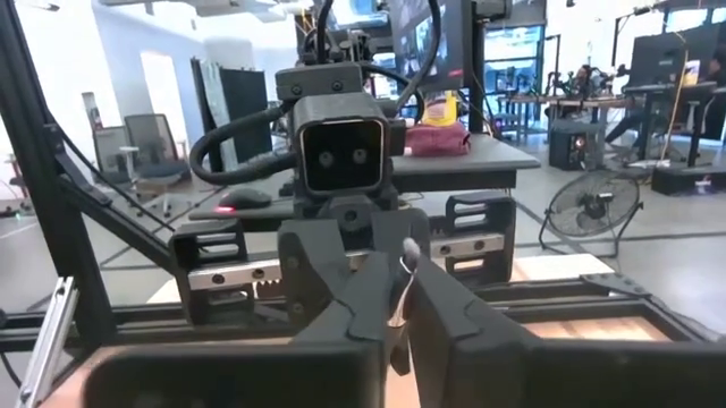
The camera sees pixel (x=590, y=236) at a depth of 244 cm.
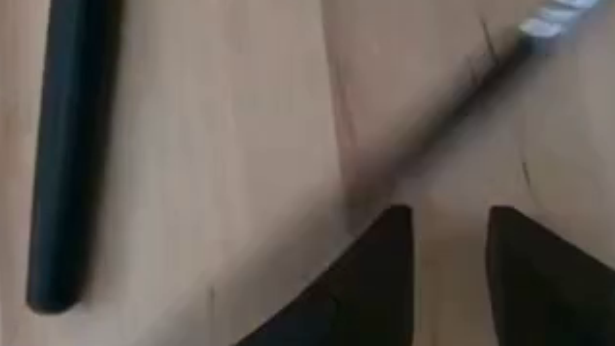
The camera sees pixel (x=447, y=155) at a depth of 11 cm.
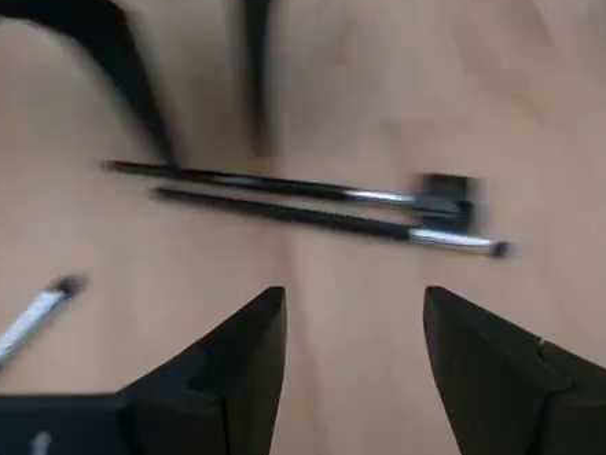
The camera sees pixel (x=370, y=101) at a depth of 19 cm.
